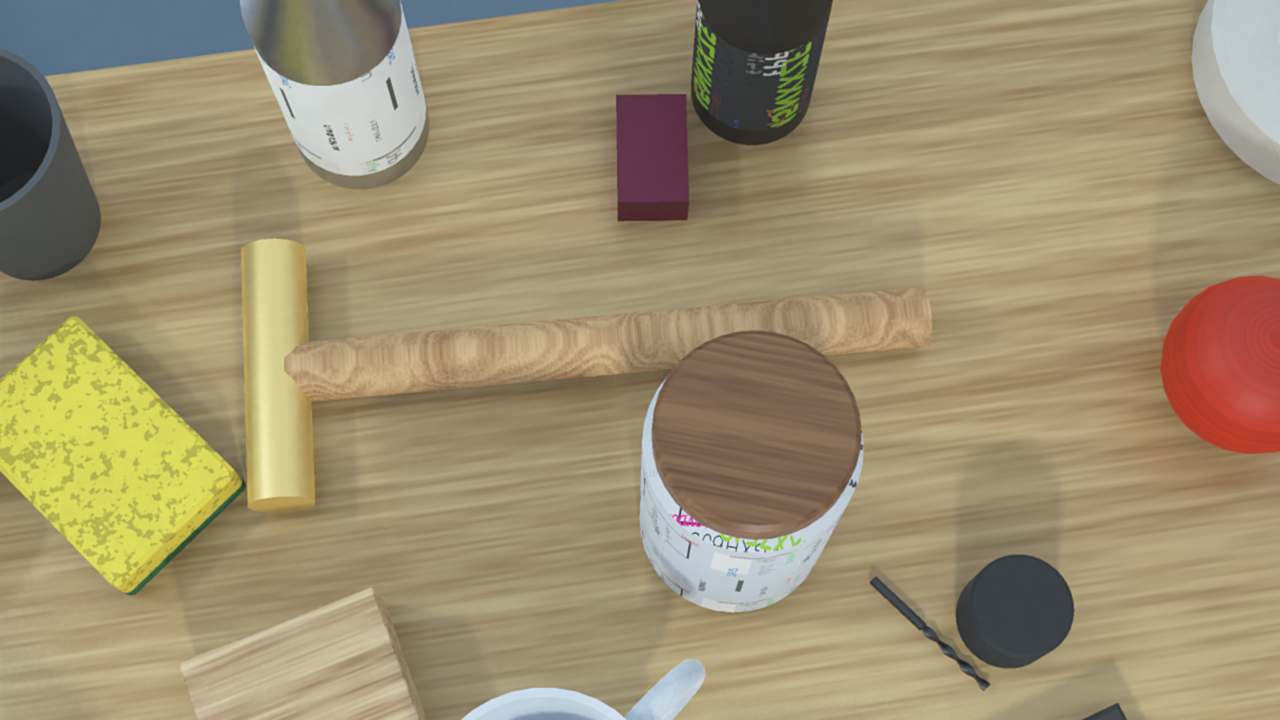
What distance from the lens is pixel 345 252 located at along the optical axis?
0.73 m

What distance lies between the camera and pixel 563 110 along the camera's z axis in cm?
75.1

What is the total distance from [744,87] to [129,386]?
0.912 ft

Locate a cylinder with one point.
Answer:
(1014, 611)

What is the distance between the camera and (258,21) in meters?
0.63

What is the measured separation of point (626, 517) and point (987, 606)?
14.9 centimetres

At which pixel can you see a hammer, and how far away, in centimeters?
(493, 355), 68.9 centimeters

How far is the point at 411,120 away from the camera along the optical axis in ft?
2.33

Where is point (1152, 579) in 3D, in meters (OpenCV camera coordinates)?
(0.208, 0.089, 0.688)

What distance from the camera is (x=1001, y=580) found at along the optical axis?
65.6 cm

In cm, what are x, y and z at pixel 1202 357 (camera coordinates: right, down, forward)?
(21.9, -0.1, 66.0)

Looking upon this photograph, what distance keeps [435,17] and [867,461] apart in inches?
33.99

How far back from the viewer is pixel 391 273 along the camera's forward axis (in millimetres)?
726

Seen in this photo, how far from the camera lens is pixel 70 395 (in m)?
0.68

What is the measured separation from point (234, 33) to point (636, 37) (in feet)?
2.54

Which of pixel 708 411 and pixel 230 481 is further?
pixel 230 481

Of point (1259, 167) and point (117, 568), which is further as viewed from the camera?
point (1259, 167)

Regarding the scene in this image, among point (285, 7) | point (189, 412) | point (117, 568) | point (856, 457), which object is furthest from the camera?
point (189, 412)

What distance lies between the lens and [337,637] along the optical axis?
642 mm
